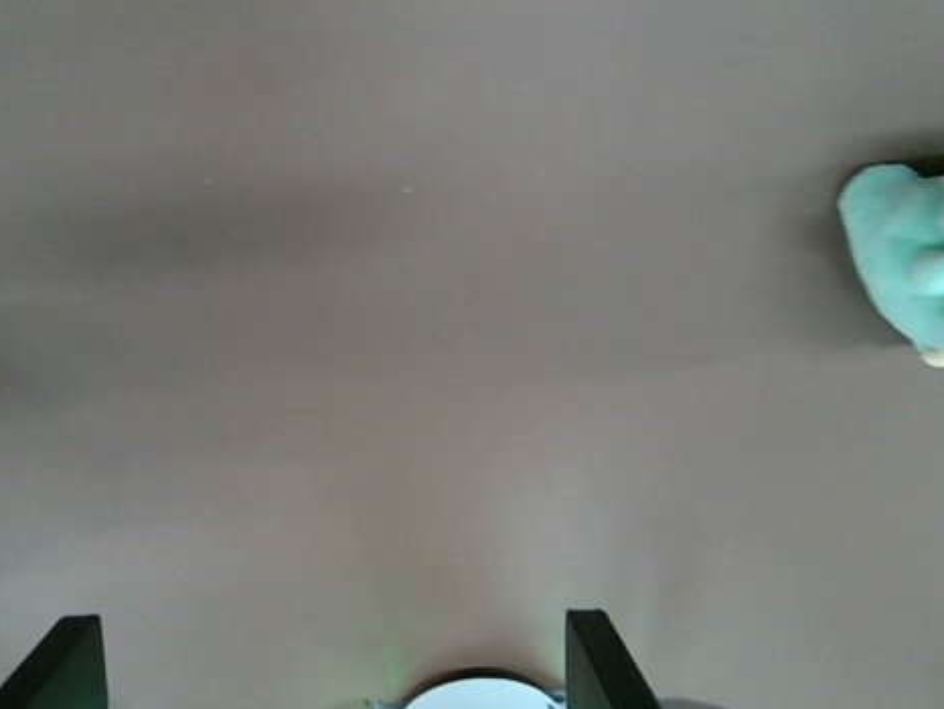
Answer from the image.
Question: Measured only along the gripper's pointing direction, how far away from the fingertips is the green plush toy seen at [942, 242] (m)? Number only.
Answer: 0.216

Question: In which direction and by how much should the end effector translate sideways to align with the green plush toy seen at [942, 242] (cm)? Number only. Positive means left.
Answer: -27.8

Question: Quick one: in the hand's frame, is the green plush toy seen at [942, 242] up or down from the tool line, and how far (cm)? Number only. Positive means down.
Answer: -8.3

